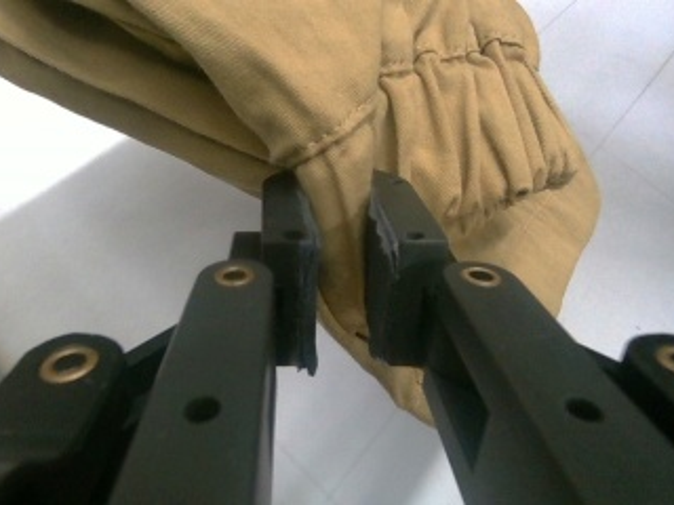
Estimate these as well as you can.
Tell me the distance between the camera and the surface at <453, 78>. Use a full sentence.
The distance between the camera and the surface at <453, 78> comes out to 0.13 metres.
What margin of depth does the surface at <576, 34> have over the surface at <338, 442>? Use a full sentence.
Measured from the camera, the surface at <576, 34> sits behind the surface at <338, 442> by 0.19 metres.
Do you think the surface at <251, 57> or the surface at <104, 297> is closer to the camera? Use a full sentence.
Of the surface at <251, 57> and the surface at <104, 297>, the lower depth value goes to the surface at <251, 57>.
how far is it the surface at <576, 34> to the surface at <192, 142>
Use a full sentence.
distance from the surface at <576, 34> to the surface at <192, 142> is roughly 0.40 metres
In three-dimensional space, how far apart are the surface at <104, 297> and the surface at <428, 476>? Use a full sentence.
Going straight from the surface at <104, 297> to the surface at <428, 476> covers 0.18 metres.
At what distance from the camera does the surface at <192, 142> appear? Use a full sentence.
The surface at <192, 142> sits 0.12 metres from the camera.
